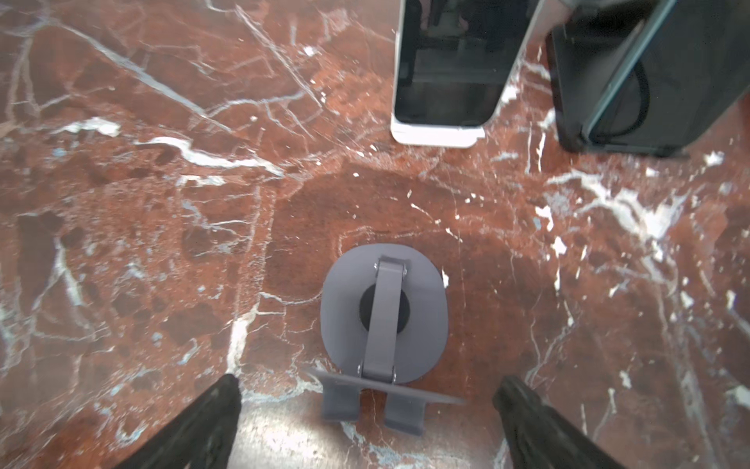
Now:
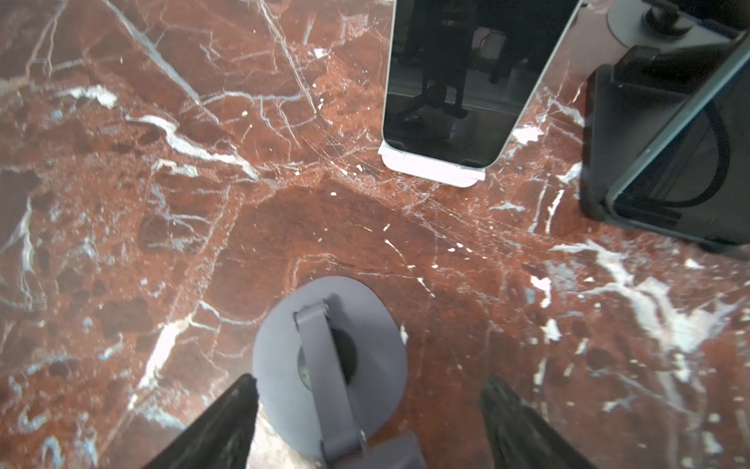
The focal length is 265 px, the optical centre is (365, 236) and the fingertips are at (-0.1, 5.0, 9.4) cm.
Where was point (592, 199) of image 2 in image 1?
[570, 136]
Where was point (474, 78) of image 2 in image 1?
[468, 50]
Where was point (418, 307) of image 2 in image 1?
[452, 253]
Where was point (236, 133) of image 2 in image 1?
[251, 137]
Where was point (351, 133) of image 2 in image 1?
[358, 119]
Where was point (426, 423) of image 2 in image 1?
[479, 340]
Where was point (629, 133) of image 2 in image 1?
[586, 77]
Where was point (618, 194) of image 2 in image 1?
[591, 126]
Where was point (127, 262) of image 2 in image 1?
[179, 275]
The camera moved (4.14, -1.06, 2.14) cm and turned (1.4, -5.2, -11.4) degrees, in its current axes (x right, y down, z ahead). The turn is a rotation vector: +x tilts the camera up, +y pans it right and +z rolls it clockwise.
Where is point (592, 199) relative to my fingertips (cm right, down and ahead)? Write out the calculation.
In image 1: (570, 136)
Lens distortion: small
Without the rotation = (570, 136) rotated by (-1.4, 5.2, 11.4) degrees = (627, 183)
Parallax in x = 627 - 592 = 35 px
Pixels from centre = 627 - 365 = 262 px
Depth = (focal length * move right - pixels from centre * move ahead) / parallax = (265 * 4.14 - 262 * 2.14) / 35 = (1097.1 - 560.68) / 35 = 536.42 / 35 = 15.3 cm
Right of the camera: about 13.2 cm
Down from the camera: about -2.0 cm
Offset = (right, down, depth) - fingertips = (13.2, -2.0, 15.3) - (-0.1, 5.0, 9.4) = (13.3, -7.0, 5.9) cm
Between the fingers? no
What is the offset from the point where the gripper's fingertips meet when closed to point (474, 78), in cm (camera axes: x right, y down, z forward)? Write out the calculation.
In image 1: (468, 50)
Lens distortion: small
Without the rotation = (468, 50) rotated by (-1.4, 5.2, 11.4) degrees = (531, 78)
Parallax in x = 531 - 474 = 57 px
Pixels from centre = 531 - 365 = 166 px
Depth = (focal length * move right - pixels from centre * move ahead) / parallax = (265 * 4.14 - 166 * 2.14) / 57 = (1097.1 - 355.24) / 57 = 741.86 / 57 = 13.0 cm
Right of the camera: about 5.4 cm
Down from the camera: about -7.2 cm
Offset = (right, down, depth) - fingertips = (5.4, -7.2, 13.0) - (-0.1, 5.0, 9.4) = (5.5, -12.2, 3.6) cm
Between the fingers? no
